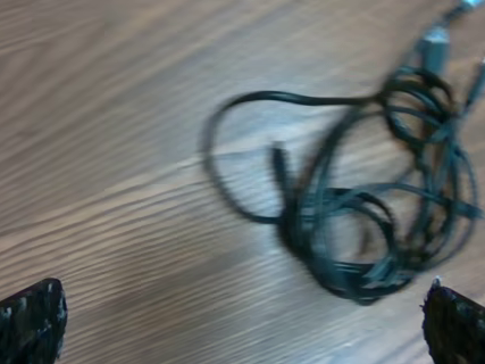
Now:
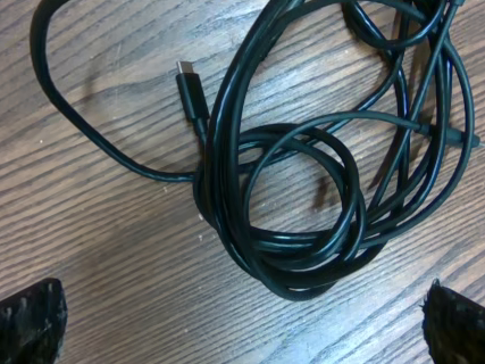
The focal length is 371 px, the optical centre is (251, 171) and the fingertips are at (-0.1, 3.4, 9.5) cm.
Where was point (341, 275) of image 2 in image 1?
[386, 293]
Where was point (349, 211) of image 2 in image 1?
[391, 248]
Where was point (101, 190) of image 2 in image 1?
[206, 225]
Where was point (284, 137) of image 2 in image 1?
[345, 197]
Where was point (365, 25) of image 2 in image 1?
[401, 128]
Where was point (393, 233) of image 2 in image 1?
[423, 272]
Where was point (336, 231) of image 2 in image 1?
[382, 264]
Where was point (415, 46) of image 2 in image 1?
[436, 144]
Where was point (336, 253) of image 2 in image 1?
[382, 280]
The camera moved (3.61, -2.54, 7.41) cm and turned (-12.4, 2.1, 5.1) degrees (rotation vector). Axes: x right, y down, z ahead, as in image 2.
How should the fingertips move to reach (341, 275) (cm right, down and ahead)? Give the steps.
In image 1: (386, 293)
Lens distortion: small
Without the rotation = (386, 293) rotated by (12.4, -2.1, -5.1) degrees = (372, 197)
Parallax in y = 197 - 275 = -78 px
Pixels from centre = 197 - 171 = 26 px
Depth = (focal length · move down - pixels from centre · move ahead) / parallax = (371 · (-2.54) - 26 · 7.41) / (-78) = (-942.34 - 192.66) / (-78) = -1135 / (-78) = 14.6 cm
Right of the camera = (x - centre x) · depth / focal length = (341 - 251) · 14.6 / 371 = 3.5 cm
Down from the camera = (y - centre y) · depth / focal length = (275 - 171) · 14.6 / 371 = 4.1 cm
From the fingertips = (right, down, depth) - fingertips = (3.5, 4.1, 14.6) - (-0.1, 3.4, 9.5) = (3.6, 0.7, 5.1) cm
Is that point where the fingertips would close? no
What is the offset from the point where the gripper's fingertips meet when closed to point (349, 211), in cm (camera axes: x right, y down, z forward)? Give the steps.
In image 1: (391, 248)
Lens distortion: small
Without the rotation = (391, 248) rotated by (12.4, -2.1, -5.1) degrees = (376, 155)
Parallax in y = 155 - 211 = -56 px
Pixels from centre = 155 - 171 = -16 px
Depth = (focal length · move down - pixels from centre · move ahead) / parallax = (371 · (-2.54) - (-16) · 7.41) / (-56) = (-942.34 - (-118.56)) / (-56) = -823.78 / (-56) = 14.7 cm
Right of the camera = (x - centre x) · depth / focal length = (349 - 251) · 14.7 / 371 = 3.9 cm
Down from the camera = (y - centre y) · depth / focal length = (211 - 171) · 14.7 / 371 = 1.6 cm
From the fingertips = (right, down, depth) - fingertips = (3.9, 1.6, 14.7) - (-0.1, 3.4, 9.5) = (4.0, -1.8, 5.2) cm
Is that point where the fingertips would close? no
